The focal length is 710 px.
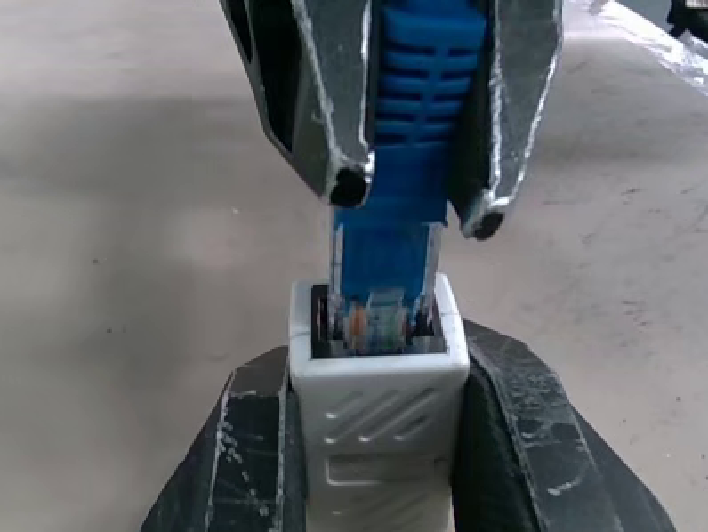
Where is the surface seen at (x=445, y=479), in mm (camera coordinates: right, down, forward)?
(11, 27, 86)

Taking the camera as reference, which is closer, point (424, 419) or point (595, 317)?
point (424, 419)

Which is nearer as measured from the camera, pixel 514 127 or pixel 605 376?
pixel 514 127

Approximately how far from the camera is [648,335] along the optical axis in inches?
5.11

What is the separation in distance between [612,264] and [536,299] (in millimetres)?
22

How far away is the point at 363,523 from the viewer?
8.9 cm

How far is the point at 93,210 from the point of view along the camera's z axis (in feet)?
0.477

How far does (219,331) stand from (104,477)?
0.034 meters

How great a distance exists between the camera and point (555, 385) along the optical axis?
7.7 centimetres

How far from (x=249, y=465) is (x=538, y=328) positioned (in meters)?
0.076

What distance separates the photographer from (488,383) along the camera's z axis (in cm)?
7.7

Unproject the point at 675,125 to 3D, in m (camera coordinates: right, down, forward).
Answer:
(0.088, -0.038, 0.201)

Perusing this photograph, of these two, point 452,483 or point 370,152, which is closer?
point 370,152

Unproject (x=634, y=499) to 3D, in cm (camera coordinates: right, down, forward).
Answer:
(2.5, 2.1, 6.3)

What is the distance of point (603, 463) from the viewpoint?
0.217 feet

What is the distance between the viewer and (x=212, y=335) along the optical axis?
0.392 ft

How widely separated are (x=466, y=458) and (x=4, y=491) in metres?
0.063

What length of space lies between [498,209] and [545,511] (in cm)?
2.7

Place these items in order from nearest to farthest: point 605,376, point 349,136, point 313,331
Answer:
point 349,136
point 313,331
point 605,376

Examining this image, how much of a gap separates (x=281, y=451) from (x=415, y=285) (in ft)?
0.081

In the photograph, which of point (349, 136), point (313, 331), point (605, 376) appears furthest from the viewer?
point (605, 376)

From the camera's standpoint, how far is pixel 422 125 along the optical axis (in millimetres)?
71

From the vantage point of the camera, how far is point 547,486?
63mm
